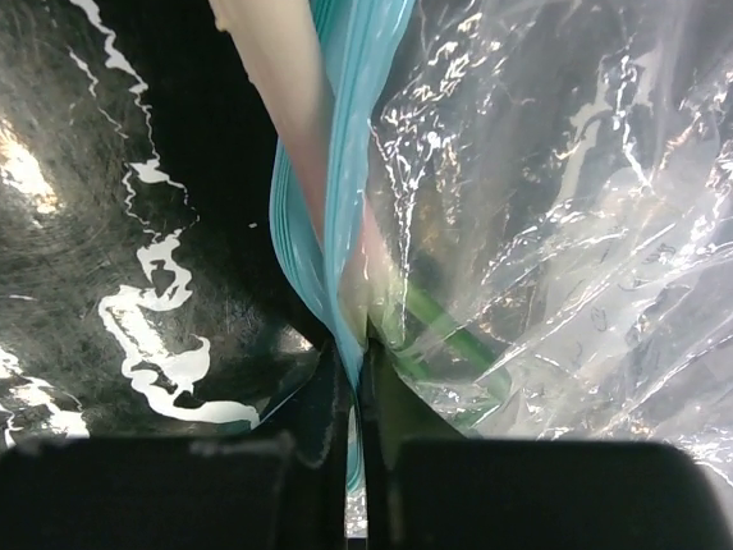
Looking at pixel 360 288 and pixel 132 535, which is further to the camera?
pixel 360 288

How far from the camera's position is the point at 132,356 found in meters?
0.124

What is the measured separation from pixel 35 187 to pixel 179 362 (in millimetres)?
59

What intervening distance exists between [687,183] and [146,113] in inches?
6.00

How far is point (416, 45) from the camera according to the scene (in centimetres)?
9.4

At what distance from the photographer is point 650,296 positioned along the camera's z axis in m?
0.189

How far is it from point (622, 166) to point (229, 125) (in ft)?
0.352

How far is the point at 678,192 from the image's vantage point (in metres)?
0.155

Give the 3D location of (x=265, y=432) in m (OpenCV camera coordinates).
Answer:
(-0.016, 0.025, 0.080)

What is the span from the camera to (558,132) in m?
0.123

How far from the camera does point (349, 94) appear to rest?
0.302ft

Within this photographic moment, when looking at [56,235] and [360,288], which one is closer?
[56,235]

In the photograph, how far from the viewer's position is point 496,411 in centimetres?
20.7

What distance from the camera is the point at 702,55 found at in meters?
0.122

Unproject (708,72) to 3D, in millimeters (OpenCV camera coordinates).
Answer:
(86, -51, 126)

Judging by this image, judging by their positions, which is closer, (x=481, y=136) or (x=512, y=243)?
(x=481, y=136)

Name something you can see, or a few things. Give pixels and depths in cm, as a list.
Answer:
- zipper (370, 101): 9.6 cm

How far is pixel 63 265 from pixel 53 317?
1.5 cm
